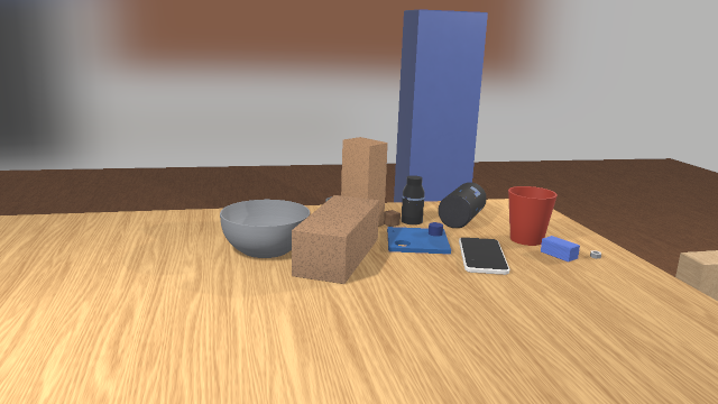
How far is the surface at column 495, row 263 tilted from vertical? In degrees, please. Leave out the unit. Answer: 90
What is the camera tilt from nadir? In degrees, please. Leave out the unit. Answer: 73
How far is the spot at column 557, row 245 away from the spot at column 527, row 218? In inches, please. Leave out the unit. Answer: 3
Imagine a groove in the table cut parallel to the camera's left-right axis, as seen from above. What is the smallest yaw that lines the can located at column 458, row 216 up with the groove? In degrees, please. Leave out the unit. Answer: 64
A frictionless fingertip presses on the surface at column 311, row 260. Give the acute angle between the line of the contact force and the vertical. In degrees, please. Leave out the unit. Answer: 90
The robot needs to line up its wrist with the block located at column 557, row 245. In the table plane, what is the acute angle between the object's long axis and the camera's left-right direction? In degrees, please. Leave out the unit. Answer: 53
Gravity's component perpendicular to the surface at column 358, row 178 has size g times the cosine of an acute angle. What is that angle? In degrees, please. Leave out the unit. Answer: 90
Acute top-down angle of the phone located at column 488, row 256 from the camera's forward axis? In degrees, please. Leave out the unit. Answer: 4
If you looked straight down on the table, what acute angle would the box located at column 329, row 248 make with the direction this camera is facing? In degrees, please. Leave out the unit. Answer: 15
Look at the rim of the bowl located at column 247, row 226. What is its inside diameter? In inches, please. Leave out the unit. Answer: 6
